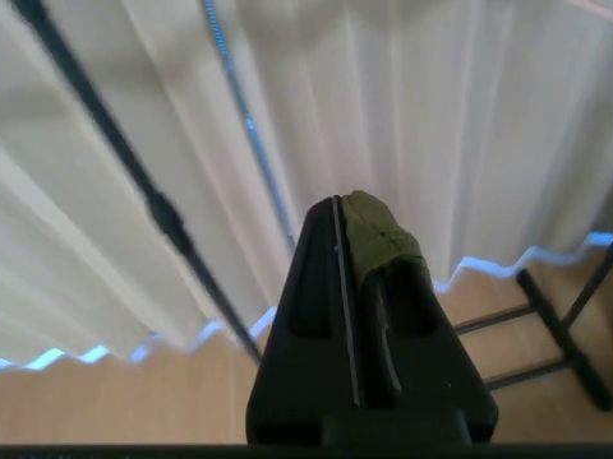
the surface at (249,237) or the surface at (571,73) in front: the surface at (571,73)
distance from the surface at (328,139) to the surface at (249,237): 32.0 centimetres
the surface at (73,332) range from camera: 117.6 centimetres
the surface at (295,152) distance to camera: 77.5 centimetres
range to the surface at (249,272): 110.0 centimetres
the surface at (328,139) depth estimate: 78.1 centimetres
